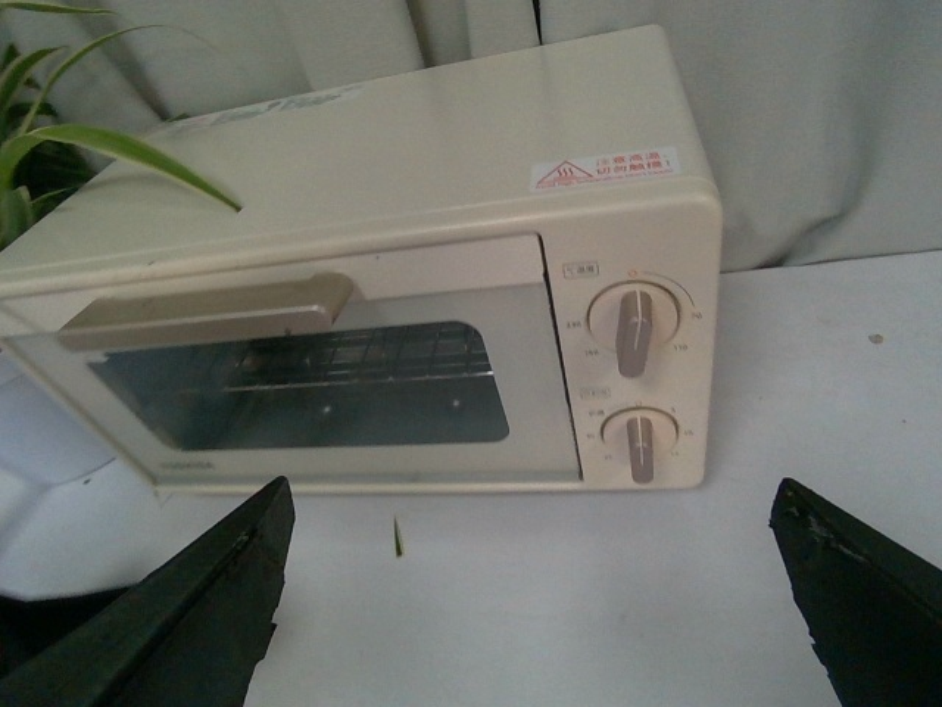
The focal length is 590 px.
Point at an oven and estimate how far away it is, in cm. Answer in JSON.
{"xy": [370, 265], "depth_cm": 23.3}
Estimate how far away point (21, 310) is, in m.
0.280
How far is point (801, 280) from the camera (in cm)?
44.9
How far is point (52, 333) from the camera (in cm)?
28.8
